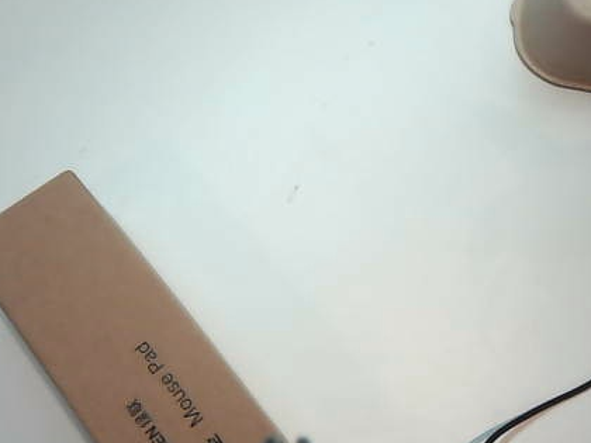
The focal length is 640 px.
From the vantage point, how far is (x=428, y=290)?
1.308 ft

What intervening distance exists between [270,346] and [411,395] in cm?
8.9

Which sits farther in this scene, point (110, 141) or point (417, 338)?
point (110, 141)

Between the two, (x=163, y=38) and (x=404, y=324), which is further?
(x=163, y=38)

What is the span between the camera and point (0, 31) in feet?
1.519

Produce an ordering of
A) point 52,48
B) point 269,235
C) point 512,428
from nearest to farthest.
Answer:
point 512,428, point 269,235, point 52,48

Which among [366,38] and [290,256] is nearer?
[290,256]

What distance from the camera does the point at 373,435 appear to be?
1.213ft

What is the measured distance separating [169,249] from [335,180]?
115mm

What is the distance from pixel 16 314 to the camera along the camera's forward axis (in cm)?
32.8

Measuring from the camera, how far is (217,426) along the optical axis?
0.308 metres

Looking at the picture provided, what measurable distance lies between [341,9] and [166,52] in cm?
13.1

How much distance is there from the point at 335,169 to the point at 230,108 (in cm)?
8.5

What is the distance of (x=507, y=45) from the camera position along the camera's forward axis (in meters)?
0.462

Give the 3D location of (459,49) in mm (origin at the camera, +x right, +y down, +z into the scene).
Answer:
(121, -127, 461)

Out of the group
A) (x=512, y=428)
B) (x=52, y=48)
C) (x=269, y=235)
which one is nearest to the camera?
(x=512, y=428)

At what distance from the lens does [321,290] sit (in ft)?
1.309

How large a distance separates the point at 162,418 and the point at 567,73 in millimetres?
354

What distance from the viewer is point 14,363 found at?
38.5 centimetres

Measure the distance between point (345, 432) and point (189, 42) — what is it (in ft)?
0.934

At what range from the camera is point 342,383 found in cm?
38.0

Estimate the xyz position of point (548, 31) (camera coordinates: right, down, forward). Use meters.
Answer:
(0.178, -0.134, 0.438)

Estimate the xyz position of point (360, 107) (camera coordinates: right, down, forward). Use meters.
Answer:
(0.046, -0.080, 0.444)
